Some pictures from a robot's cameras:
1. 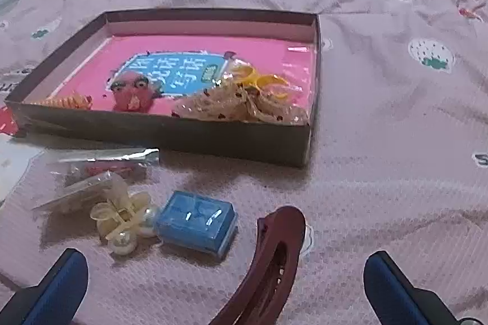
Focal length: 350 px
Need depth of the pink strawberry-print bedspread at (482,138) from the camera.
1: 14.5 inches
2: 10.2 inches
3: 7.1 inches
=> 2
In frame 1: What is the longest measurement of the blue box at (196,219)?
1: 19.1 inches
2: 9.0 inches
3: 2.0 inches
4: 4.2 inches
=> 3
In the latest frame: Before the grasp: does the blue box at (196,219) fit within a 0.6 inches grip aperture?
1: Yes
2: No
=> 2
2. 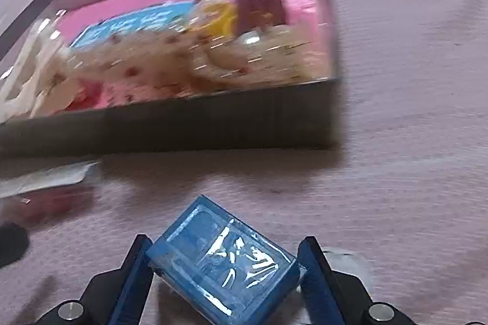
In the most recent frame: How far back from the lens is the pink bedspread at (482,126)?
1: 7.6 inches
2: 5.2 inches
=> 2
